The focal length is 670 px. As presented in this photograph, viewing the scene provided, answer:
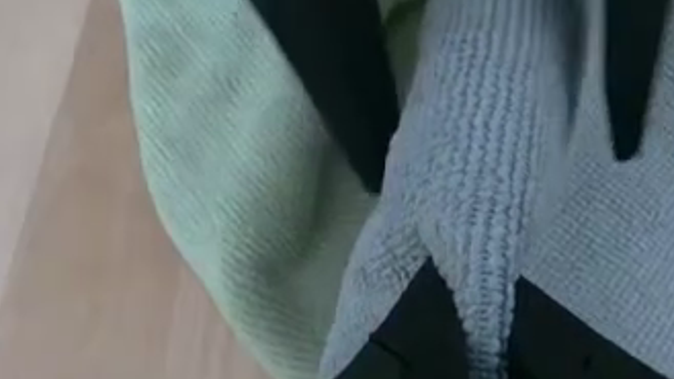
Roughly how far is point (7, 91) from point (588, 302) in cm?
17.9

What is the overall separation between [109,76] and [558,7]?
14.5 cm

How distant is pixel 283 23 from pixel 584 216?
0.295ft

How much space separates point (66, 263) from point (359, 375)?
14.3cm

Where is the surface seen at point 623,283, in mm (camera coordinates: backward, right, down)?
(-156, 70, 23)

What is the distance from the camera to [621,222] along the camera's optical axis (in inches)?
6.28

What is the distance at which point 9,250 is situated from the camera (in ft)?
0.63

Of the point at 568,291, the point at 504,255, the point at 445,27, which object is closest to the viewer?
the point at 504,255

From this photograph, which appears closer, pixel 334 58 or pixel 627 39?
pixel 627 39

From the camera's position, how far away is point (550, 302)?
8.3cm

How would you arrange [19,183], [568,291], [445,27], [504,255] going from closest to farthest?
[504,255] < [445,27] < [568,291] < [19,183]

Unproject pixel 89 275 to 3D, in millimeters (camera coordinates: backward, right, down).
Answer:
(-186, -66, 23)

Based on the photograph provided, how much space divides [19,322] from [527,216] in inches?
5.71

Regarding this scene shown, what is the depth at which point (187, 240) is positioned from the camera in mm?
174

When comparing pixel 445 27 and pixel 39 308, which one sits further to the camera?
pixel 39 308

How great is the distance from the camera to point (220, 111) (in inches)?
7.18

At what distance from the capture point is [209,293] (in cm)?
16.8

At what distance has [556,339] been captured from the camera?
0.240 ft

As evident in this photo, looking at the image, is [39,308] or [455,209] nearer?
[455,209]

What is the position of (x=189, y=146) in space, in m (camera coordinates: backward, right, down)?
(-0.181, -0.038, -0.011)

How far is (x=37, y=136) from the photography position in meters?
0.20

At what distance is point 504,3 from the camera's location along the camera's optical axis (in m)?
0.11

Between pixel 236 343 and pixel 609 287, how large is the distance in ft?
0.31
